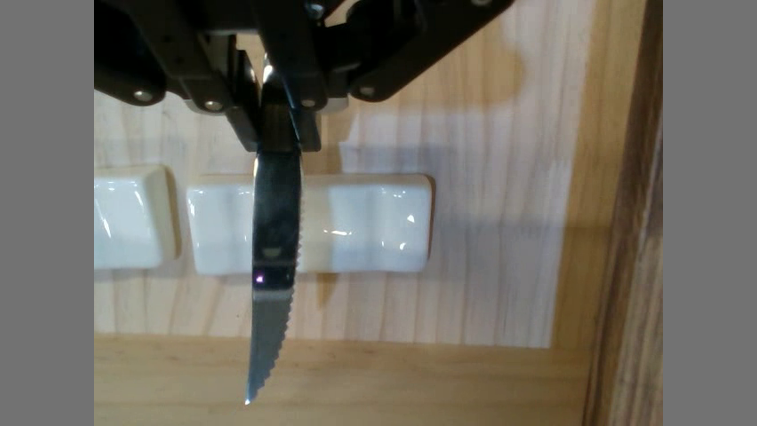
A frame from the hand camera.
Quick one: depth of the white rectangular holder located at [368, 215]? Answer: Its depth is about 23.3 cm.
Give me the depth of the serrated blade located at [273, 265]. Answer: Around 16.2 cm.
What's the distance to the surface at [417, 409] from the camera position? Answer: The camera is 21.0 cm from the surface at [417, 409].
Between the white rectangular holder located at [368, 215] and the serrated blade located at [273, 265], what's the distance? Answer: About 7.8 cm.
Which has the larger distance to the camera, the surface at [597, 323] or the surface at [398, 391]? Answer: I'd go with the surface at [398, 391].
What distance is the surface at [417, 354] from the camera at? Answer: It's 25.4 cm away.
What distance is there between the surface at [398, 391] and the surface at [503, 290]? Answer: About 7.6 cm.
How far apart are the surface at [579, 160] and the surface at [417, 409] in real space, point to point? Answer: That's roughly 13.4 cm.
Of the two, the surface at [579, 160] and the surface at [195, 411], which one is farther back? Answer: My answer is the surface at [579, 160].
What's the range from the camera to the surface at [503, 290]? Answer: The camera is 26.3 cm from the surface at [503, 290].
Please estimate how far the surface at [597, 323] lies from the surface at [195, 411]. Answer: About 14.6 cm apart.
